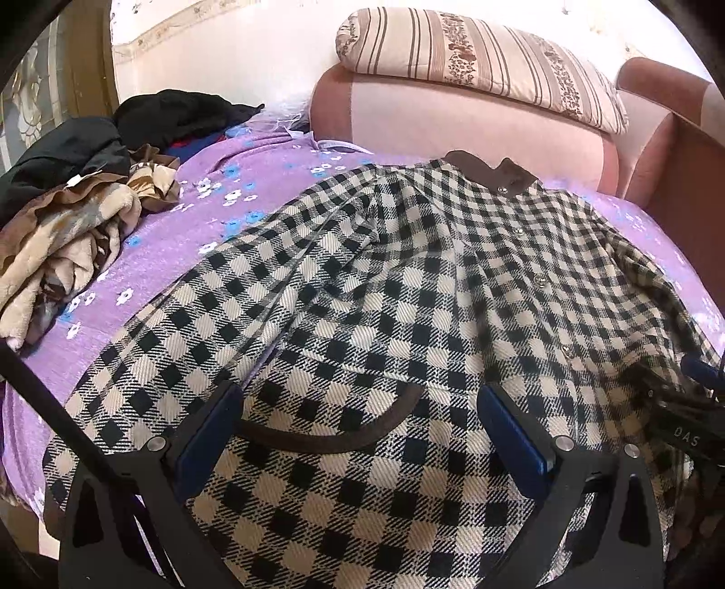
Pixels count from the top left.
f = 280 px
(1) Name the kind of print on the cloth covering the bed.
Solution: Small flowers
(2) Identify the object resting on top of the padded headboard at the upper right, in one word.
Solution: Pillow
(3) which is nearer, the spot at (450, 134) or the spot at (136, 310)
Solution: the spot at (136, 310)
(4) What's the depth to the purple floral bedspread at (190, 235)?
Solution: about 28.2 cm
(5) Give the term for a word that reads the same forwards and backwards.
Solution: A palindrome
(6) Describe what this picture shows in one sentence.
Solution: A black and beige checked garment with a brown collar is spread out on a bed with a purple floral cover, with a striped pillow behind it, a pile of clothes to the left and black gripper fingers in the foreground.
